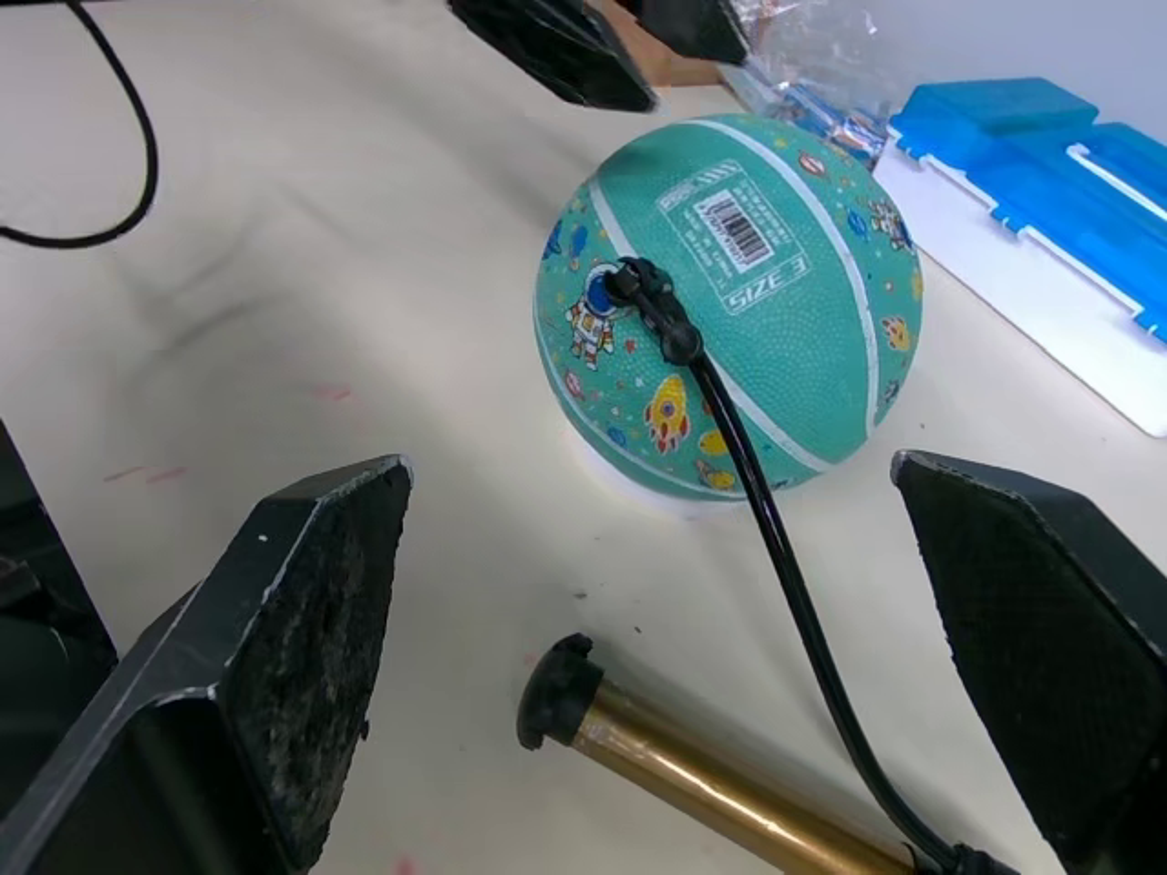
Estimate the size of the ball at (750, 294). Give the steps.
Actual span ≈ 16.0 cm
Opposite edges: (555, 392), (900, 220)
Span in the image = √((900 - 555)² + (392 - 220)²) = 385 px
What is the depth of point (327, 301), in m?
0.401
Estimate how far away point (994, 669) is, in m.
0.078
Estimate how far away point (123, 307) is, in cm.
37.1
